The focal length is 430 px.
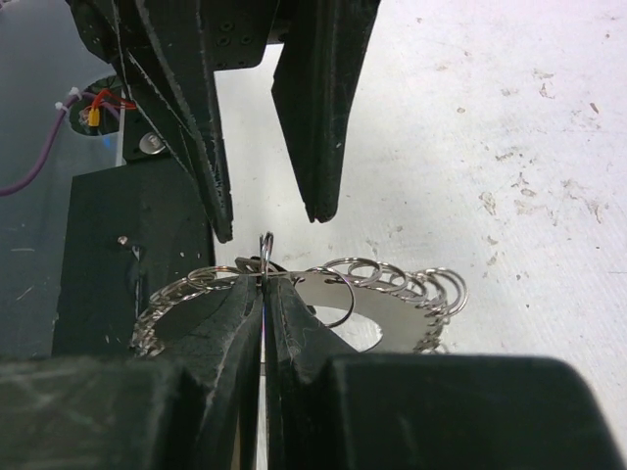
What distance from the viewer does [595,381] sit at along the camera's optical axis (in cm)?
28.6

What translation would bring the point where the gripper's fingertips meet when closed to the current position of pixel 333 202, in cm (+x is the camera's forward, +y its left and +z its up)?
(1.8, -2.5, 3.1)

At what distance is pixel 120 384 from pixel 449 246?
32.9 centimetres

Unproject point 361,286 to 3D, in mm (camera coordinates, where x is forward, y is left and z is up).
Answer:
(151, -17, -18)

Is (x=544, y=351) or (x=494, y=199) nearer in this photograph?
(x=544, y=351)

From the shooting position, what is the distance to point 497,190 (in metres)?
0.360

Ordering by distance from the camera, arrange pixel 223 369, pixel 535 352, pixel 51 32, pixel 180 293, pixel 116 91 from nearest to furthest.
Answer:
pixel 223 369
pixel 180 293
pixel 535 352
pixel 116 91
pixel 51 32

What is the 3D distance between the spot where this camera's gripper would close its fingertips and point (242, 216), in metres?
0.225

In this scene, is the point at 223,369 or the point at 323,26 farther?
the point at 323,26

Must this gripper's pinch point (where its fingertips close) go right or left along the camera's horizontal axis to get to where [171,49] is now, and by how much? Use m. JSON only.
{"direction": "left", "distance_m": 0.023}

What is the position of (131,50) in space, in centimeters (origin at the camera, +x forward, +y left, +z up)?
(14.9, 6.6, 6.8)

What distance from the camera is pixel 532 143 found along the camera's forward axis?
0.379 meters

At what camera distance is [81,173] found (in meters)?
0.403

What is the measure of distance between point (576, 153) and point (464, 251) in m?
0.135

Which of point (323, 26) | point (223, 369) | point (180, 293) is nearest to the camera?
point (223, 369)

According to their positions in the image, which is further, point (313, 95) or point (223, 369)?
point (313, 95)

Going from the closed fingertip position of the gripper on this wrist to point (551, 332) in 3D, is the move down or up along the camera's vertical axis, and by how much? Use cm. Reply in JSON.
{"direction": "down", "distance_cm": 4.8}

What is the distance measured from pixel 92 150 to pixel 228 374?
423 millimetres

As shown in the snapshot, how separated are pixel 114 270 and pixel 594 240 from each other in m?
0.376

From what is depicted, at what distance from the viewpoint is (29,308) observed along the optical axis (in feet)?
1.100

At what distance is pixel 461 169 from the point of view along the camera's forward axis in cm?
37.2

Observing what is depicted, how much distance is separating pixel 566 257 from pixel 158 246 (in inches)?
12.57

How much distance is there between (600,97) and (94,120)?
1.576 ft

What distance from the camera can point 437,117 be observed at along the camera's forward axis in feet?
1.319

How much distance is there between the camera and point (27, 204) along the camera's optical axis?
0.390 meters

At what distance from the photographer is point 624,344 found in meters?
0.296

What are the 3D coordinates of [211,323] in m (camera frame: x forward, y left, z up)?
(0.097, 0.024, -0.020)
